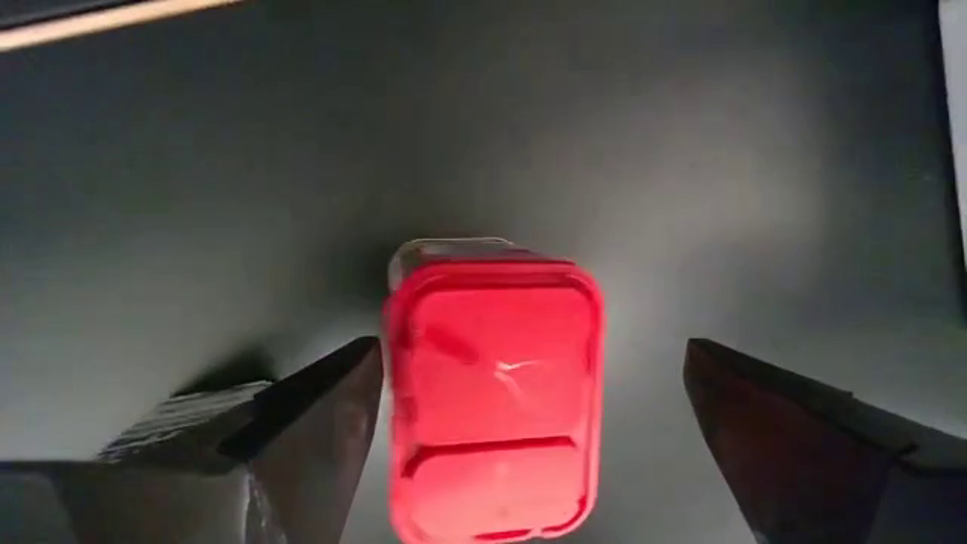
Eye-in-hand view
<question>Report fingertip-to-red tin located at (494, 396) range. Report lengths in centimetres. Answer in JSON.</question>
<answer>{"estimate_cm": 1.4}</answer>
